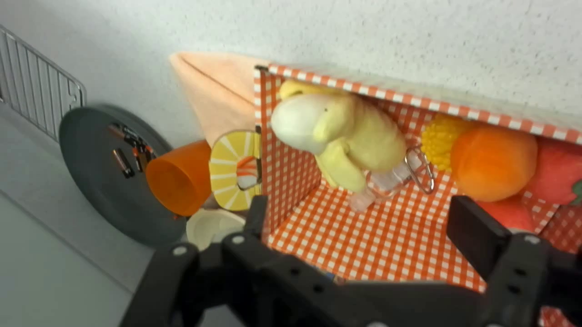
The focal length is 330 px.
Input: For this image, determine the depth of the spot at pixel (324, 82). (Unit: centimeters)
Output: I'd say 20.5 cm.
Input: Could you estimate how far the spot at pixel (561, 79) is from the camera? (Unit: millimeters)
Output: It's 247 mm away.
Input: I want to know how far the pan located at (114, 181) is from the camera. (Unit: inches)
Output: Around 20.9 in.
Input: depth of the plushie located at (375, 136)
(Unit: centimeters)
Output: That's 24.9 cm.
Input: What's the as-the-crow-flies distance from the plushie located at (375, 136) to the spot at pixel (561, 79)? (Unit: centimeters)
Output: The distance is about 14.3 cm.
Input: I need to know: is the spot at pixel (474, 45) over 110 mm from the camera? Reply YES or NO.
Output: YES
